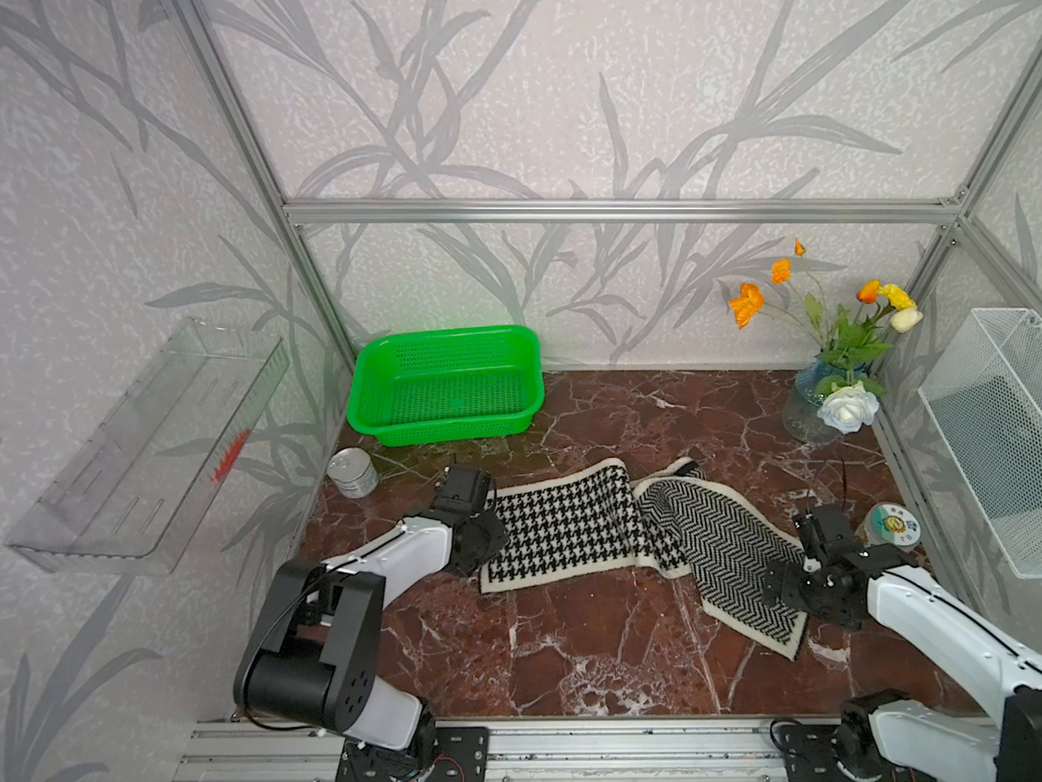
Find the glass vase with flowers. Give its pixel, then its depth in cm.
(833, 389), 83.8 cm
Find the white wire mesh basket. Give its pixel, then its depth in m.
(1038, 475), 0.874 m
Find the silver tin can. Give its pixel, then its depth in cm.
(354, 473), 98.7 cm
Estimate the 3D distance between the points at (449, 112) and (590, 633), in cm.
85.4
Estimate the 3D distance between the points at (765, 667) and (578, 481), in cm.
43.9
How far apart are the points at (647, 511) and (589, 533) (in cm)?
11.0
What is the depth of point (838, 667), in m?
0.84
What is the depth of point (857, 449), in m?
1.10
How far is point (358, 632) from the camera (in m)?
0.45
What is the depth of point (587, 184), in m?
0.95
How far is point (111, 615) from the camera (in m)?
0.65
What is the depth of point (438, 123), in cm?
87.3
